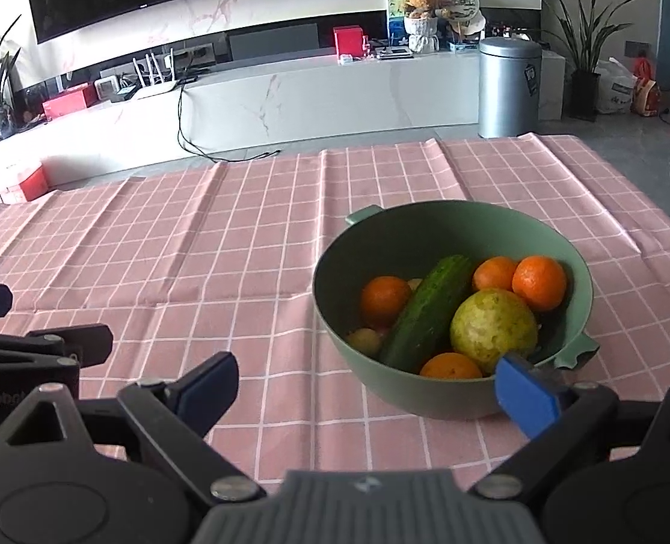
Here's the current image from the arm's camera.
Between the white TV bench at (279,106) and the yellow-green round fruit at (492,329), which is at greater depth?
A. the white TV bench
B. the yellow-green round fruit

A

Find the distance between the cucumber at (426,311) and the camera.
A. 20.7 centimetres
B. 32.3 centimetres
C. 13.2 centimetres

B

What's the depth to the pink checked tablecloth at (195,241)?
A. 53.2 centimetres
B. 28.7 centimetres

A

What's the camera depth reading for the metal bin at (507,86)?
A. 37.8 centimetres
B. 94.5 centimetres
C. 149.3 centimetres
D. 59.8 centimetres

C

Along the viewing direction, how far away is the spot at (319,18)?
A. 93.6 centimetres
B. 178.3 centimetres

B

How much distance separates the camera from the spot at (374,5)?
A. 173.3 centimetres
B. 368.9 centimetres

A

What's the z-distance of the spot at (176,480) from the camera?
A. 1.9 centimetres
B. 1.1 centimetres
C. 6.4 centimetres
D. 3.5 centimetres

C

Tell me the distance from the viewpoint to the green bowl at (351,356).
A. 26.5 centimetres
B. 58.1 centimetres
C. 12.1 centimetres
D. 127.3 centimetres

A

